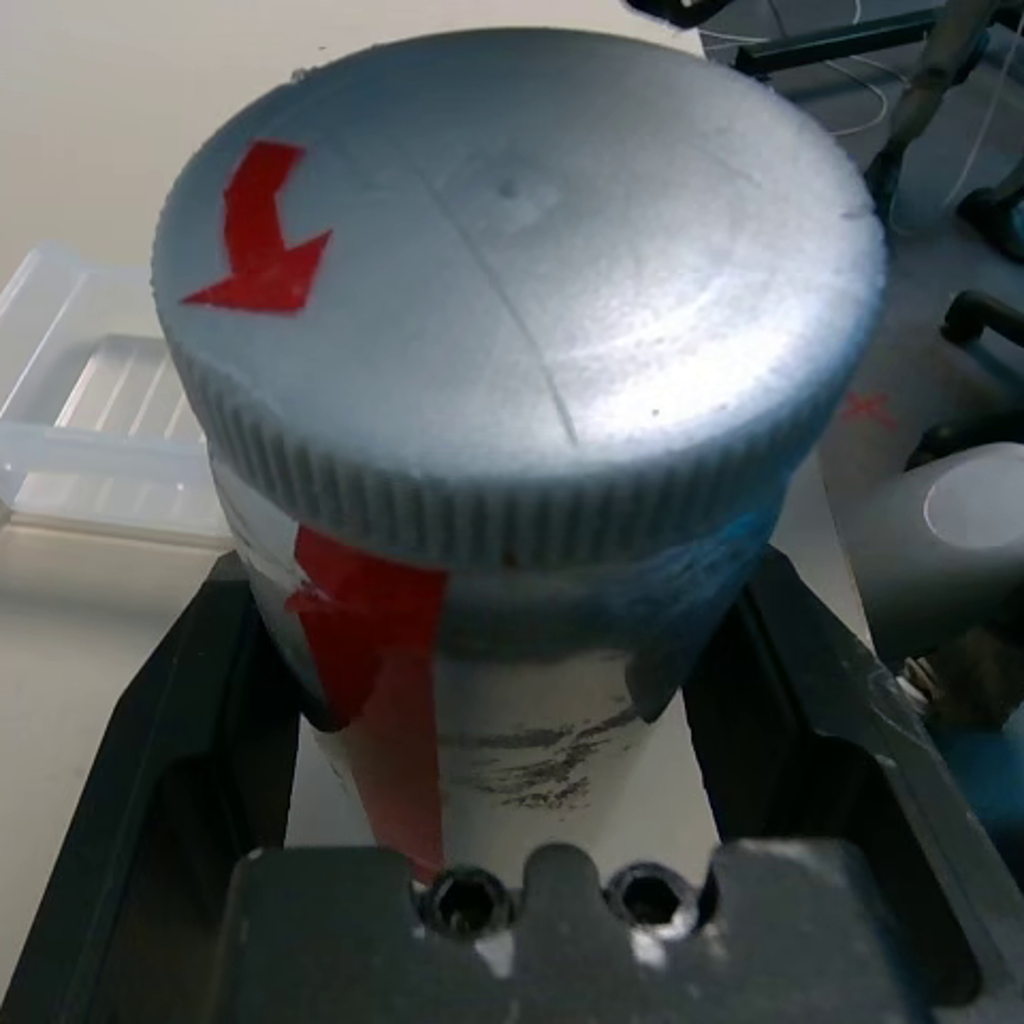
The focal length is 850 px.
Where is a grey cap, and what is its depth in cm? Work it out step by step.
Location: (521, 297)
Edges: (156, 298), (877, 298)
Size in pixels = 877 − 156 = 721 px
Real size ≈ 5.4 cm
Depth = focal length × real size / size in pixels = 850 × 5.4 / 721 = 6.4 cm
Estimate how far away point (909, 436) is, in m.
1.251
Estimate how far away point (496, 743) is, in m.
0.085
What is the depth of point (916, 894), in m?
0.070
